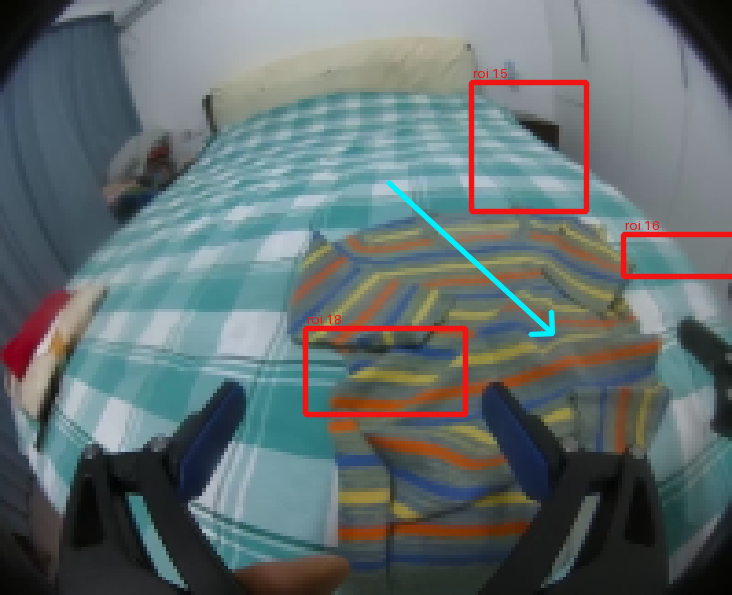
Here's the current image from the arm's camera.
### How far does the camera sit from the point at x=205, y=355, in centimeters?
It's about 30.4 centimeters away.

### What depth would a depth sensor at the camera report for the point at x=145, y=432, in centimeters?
The camera is 22.7 centimeters from the point at x=145, y=432.

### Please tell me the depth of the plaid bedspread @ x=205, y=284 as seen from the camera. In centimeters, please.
That's 40.7 centimeters.

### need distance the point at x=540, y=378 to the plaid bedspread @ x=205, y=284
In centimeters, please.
46.5 centimeters or so.

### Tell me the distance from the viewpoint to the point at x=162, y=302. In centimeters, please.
That's 39.9 centimeters.

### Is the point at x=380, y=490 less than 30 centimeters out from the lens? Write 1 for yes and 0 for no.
1

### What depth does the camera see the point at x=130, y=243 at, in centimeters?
The depth is 70.1 centimeters.

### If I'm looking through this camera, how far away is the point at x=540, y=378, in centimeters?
20.2 centimeters, roughly.

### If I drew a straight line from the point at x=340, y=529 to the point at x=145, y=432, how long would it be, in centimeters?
Around 24.9 centimeters.

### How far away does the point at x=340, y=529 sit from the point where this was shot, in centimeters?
The camera is 14.3 centimeters from the point at x=340, y=529.

